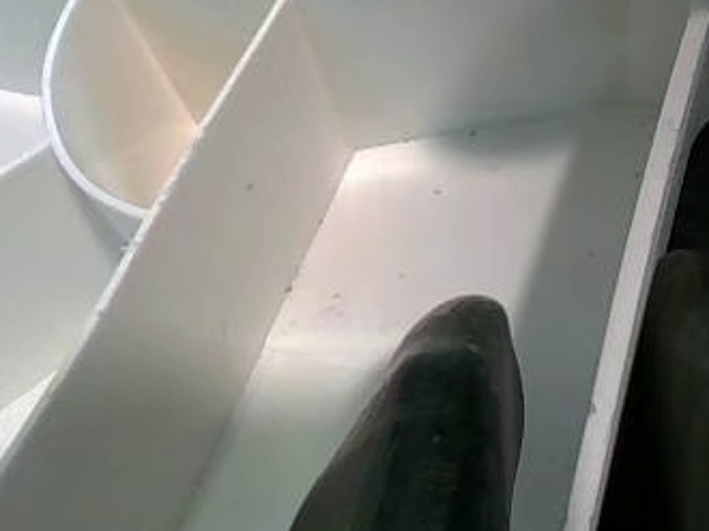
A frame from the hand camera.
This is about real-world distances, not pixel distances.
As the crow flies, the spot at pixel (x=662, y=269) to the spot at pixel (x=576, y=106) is 7.0 cm.
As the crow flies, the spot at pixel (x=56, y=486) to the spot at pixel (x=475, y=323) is 5.6 cm.
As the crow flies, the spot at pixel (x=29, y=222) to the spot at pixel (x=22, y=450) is 5.2 cm.
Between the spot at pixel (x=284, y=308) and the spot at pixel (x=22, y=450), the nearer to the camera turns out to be the spot at pixel (x=22, y=450).
